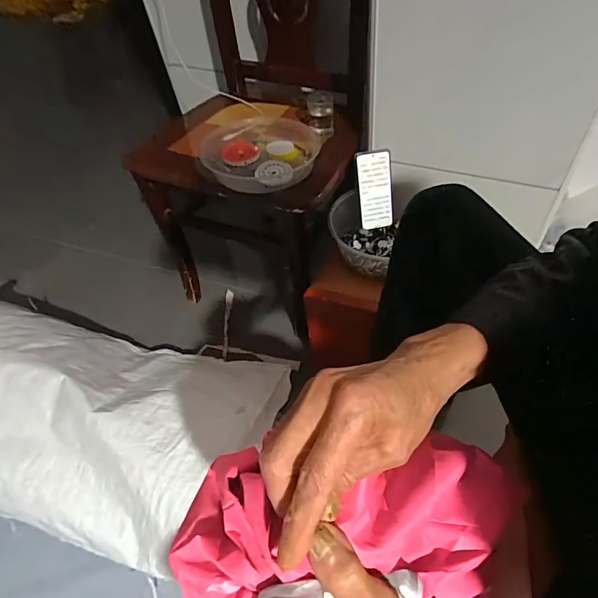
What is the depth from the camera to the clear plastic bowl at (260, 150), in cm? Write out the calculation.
Opposite edges: (198, 152), (319, 151)
True size across the view ≈ 25.1 cm
Size in the image = √((319 - 198)² + (152 - 151)²) = 121 px
Focal length ≈ 400 px
Depth = focal length · true size / size in the image = 400 · 25.1 / 121 = 83.0 cm
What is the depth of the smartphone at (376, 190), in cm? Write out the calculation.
Opposite edges: (372, 151), (378, 229)
True size across the view ≈ 17.3 cm
Size in the image = √((378 - 372)² + (229 - 151)²) = 78 px
Depth = focal length · true size / size in the image = 400 · 17.3 / 78 = 88.7 cm
